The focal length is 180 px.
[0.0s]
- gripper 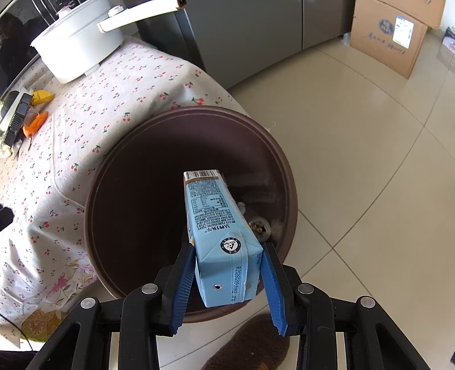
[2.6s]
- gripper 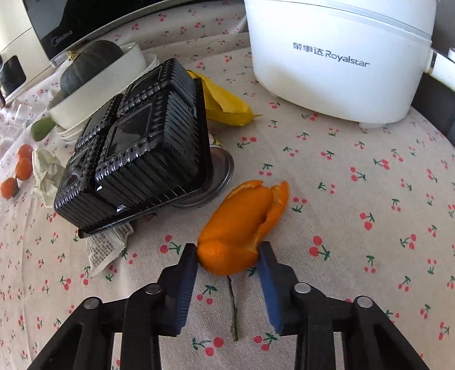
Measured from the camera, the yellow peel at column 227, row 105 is 0.162 meters away.
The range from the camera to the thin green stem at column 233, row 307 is 0.106 meters.
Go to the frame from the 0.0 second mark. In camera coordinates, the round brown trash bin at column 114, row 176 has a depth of 0.252 meters.
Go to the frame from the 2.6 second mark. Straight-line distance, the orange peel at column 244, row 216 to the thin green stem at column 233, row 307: 0.057 meters.
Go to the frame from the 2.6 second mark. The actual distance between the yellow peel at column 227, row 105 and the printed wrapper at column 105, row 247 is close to 0.159 meters.
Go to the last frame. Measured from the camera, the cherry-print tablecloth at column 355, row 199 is 0.132 meters away.
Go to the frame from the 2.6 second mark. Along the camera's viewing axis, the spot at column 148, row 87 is 0.110 meters out.
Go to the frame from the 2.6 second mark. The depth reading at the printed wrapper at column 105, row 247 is 0.134 meters.
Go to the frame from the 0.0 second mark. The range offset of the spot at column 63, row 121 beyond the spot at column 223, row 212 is 0.165 meters.
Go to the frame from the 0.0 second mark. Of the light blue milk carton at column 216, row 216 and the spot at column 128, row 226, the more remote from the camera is the spot at column 128, row 226.
